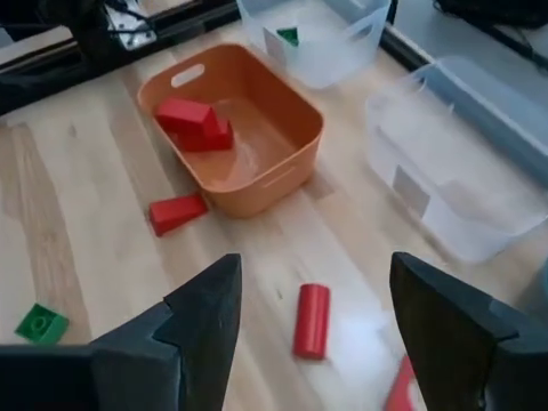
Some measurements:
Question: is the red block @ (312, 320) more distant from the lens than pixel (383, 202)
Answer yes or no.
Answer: no

